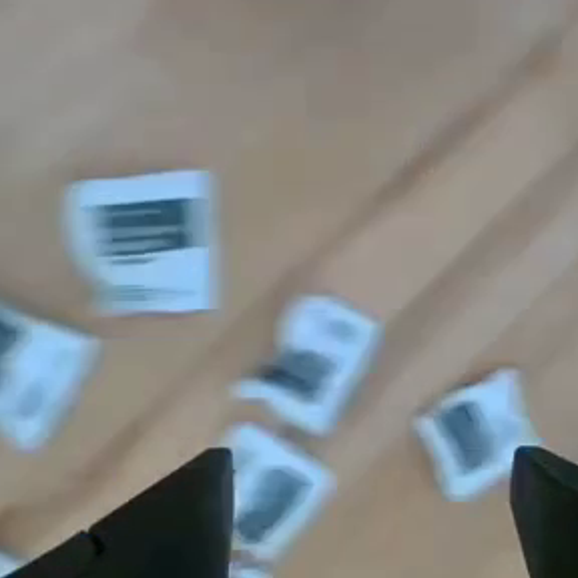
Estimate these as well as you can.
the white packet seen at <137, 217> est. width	2.1 in
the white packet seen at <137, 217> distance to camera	9.6 in
